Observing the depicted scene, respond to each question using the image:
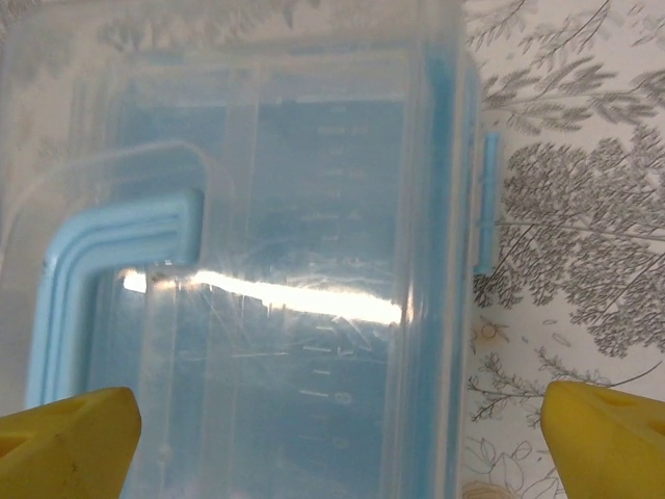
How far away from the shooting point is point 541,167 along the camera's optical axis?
0.200 meters

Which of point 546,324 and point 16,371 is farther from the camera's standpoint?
point 16,371

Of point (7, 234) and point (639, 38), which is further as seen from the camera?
point (7, 234)

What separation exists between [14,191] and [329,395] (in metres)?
0.266

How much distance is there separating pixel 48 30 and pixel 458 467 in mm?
384

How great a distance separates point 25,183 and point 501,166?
12.32 inches

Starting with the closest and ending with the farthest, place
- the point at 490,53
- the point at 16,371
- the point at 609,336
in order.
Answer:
the point at 609,336
the point at 490,53
the point at 16,371

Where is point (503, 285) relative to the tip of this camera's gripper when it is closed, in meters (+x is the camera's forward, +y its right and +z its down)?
(0.108, 0.082, -0.018)

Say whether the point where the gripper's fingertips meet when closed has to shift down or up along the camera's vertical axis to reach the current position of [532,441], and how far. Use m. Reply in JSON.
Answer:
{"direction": "down", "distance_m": 0.057}

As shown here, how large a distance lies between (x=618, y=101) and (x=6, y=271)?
0.388 meters

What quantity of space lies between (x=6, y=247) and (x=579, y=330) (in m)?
0.362

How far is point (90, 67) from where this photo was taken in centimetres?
27.6

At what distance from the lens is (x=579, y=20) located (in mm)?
200

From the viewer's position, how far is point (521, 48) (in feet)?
0.677

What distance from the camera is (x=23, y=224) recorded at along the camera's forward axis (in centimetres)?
28.0

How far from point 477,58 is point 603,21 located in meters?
0.060

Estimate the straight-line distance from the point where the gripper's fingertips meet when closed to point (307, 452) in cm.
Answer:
12.7

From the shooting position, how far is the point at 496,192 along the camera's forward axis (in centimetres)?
20.2

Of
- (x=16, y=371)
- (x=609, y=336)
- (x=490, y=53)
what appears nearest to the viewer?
(x=609, y=336)

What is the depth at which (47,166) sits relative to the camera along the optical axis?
279 mm

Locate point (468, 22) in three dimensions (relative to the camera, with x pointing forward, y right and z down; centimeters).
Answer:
(21.4, 7.1, -12.1)

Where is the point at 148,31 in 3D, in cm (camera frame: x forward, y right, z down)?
(26.6, -12.4, -14.4)

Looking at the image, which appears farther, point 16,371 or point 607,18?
point 16,371

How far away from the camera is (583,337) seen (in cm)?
19.1

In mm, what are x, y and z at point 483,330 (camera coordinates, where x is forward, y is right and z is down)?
(202, 74, 40)

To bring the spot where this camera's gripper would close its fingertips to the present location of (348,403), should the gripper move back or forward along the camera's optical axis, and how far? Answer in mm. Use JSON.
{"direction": "forward", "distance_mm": 102}

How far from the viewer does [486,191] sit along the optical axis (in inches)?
7.87
